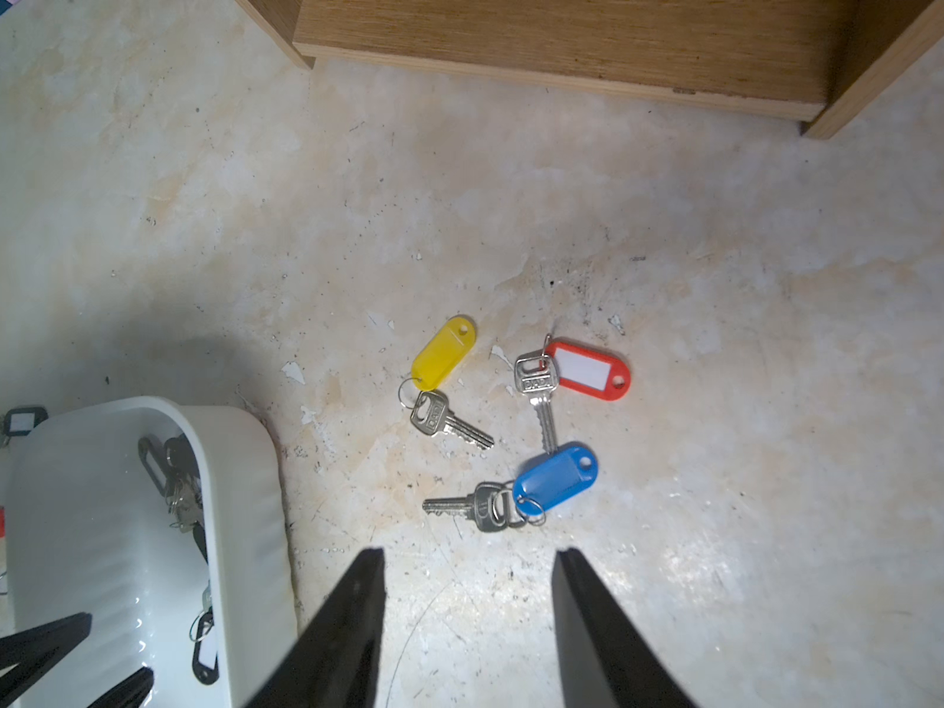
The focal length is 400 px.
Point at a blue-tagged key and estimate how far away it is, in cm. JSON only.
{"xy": [564, 475], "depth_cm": 21.3}
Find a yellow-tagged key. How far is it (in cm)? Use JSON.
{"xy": [454, 340], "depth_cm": 23.6}
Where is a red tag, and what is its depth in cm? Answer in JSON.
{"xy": [592, 372], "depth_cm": 21.4}
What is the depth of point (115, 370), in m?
0.32
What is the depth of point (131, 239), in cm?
32.1
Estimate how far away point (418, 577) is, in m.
0.24
